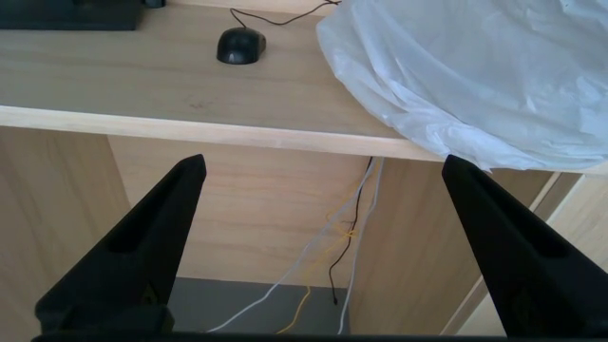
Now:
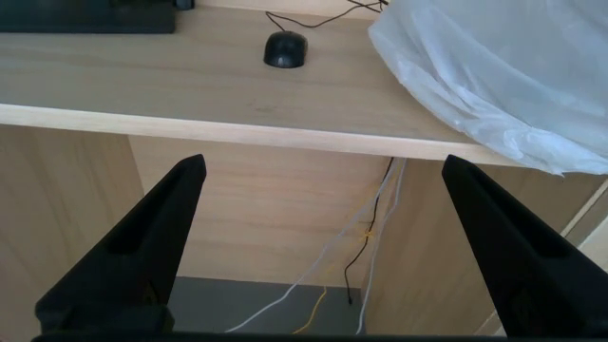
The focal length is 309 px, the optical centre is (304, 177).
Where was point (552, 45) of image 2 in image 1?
[473, 37]
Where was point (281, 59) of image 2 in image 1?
[232, 55]
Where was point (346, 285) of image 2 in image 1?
[331, 285]
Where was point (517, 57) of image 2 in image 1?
[443, 50]
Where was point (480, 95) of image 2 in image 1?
[411, 89]
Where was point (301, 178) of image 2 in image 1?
[281, 177]
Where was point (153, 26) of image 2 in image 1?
[114, 23]
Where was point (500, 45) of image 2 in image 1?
[429, 38]
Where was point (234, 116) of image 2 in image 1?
[166, 112]
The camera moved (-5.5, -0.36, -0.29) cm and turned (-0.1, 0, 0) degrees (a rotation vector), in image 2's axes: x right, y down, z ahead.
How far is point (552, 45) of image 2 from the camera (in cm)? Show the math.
Same point in image 1: (473, 37)
Lens distortion: small
With the camera's turn undone = (473, 37) rotated by (0.1, 0, 0) degrees = (473, 36)
Shift in x = 473 - 552 = -79 px
Pixels from centre = 473 - 304 = 169 px
Depth = (focal length * move right - pixels from centre * move ahead) / shift = (309 * (-5.5) - 169 * (-0.29)) / (-79) = (-1699.5 - (-49.01)) / (-79) = -1650.49 / (-79) = 20.9 cm
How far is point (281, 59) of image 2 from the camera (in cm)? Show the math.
Same point in image 1: (232, 55)
Lens distortion: small
With the camera's turn undone = (232, 55) rotated by (0.1, 0, 0) degrees = (232, 54)
Shift in x = 232 - 281 = -49 px
Pixels from centre = 232 - 304 = -72 px
Depth = (focal length * move right - pixels from centre * move ahead) / shift = (309 * (-5.5) - (-72) * (-0.29)) / (-49) = (-1699.5 - 20.88) / (-49) = -1720.38 / (-49) = 35.1 cm
